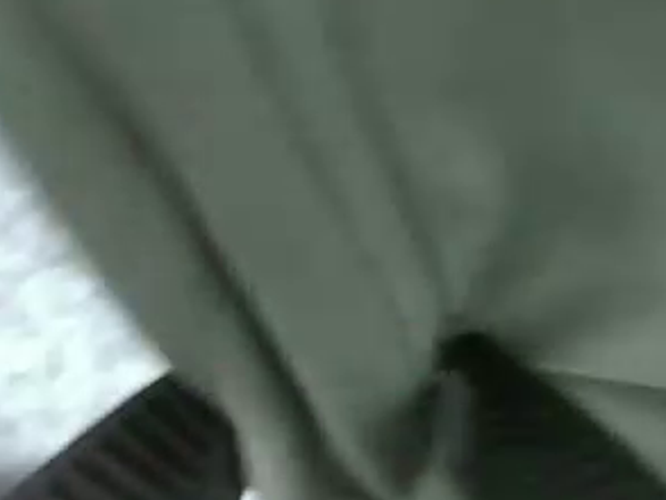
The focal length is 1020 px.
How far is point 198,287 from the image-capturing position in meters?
0.105

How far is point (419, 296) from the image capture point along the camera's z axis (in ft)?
0.355

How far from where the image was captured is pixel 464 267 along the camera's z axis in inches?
4.25

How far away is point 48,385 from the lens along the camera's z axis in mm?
114

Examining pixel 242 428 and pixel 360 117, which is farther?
pixel 242 428

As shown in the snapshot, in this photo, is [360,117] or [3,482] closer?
[360,117]

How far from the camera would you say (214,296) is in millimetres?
106

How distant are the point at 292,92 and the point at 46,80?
0.069 feet

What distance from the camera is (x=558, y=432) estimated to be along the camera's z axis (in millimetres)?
107

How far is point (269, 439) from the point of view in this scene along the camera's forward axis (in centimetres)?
11.9

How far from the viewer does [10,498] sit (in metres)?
0.098

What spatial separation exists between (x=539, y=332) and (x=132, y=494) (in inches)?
1.83

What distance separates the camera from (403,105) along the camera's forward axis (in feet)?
0.307

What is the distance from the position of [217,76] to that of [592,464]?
0.171 feet

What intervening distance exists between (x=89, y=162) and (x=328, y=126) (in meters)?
0.022

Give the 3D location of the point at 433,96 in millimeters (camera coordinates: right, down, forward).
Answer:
(9, -14, 93)

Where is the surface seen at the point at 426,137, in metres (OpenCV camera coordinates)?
(0.009, -0.011, 0.096)

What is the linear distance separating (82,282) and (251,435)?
28 millimetres

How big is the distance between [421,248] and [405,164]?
0.011 meters

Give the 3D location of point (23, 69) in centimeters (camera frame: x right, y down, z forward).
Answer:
(-2.6, -1.5, 8.7)

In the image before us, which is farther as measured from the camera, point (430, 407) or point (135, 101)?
point (430, 407)
